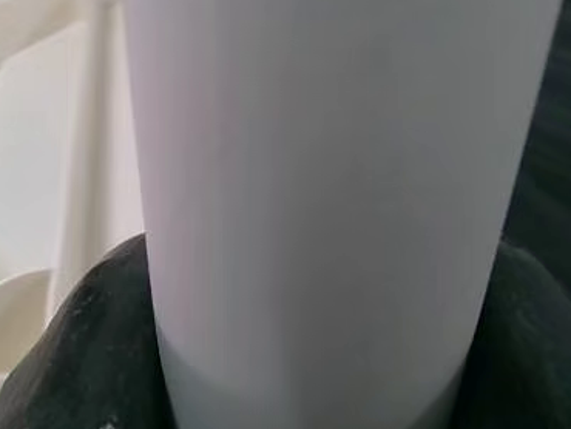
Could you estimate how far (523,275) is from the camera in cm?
6.9

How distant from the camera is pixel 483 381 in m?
0.065

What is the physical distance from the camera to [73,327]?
6.4 cm

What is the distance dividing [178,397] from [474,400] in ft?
0.100

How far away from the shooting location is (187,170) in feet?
0.175

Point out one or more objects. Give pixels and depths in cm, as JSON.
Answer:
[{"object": "leg", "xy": [346, 133], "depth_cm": 5.0}]

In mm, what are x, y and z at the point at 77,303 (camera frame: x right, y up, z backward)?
(-23, -10, -68)

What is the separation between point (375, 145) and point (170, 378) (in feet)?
0.111

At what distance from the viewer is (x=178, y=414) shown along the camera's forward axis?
0.220 ft

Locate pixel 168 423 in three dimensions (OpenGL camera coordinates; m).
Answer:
(-0.013, -0.023, -0.069)

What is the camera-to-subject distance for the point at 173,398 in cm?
6.7

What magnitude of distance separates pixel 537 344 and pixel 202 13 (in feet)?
0.144

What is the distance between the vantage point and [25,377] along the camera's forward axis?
0.061 metres

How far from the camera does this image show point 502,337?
0.210 ft
